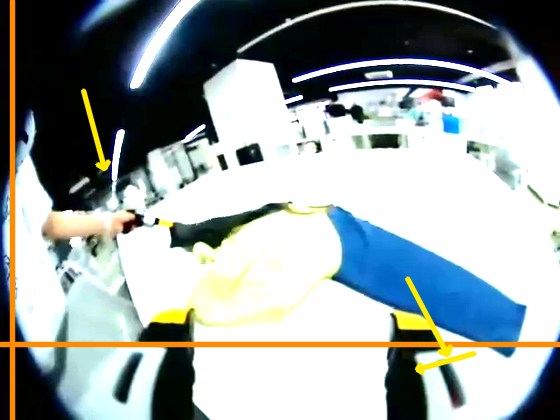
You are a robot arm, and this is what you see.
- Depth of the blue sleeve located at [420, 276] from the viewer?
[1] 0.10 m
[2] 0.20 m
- [2]
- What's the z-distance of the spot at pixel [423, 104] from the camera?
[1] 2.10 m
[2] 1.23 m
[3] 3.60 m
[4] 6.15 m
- [3]
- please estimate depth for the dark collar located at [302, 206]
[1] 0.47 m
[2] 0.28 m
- [1]
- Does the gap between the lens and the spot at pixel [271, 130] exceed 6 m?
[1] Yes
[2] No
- [2]
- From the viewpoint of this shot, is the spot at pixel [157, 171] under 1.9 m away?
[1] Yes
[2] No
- [2]
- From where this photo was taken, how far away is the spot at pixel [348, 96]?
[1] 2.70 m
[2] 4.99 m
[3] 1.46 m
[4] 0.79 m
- [2]
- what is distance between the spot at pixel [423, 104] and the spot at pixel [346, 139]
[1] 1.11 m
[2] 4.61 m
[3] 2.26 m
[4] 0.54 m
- [2]
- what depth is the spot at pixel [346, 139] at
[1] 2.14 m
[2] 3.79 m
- [1]
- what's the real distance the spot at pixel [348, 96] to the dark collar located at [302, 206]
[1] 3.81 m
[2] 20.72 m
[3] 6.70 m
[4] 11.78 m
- [3]
